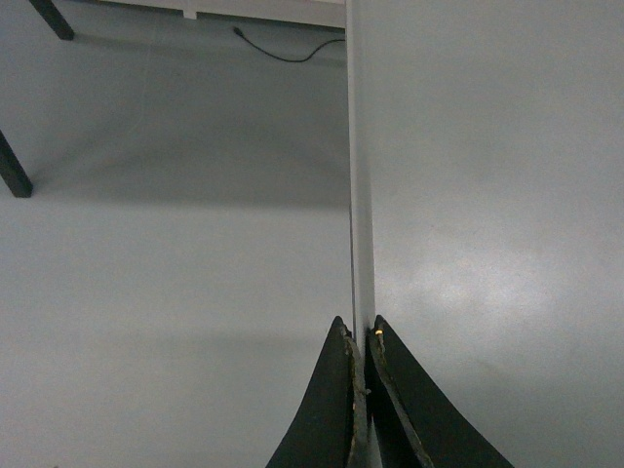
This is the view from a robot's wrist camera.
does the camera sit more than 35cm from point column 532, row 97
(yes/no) No
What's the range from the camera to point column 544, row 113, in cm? 13.9
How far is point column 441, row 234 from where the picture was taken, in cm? 11.6
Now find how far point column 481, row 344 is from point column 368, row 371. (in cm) 4.3
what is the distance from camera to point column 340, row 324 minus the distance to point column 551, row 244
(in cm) -3.3
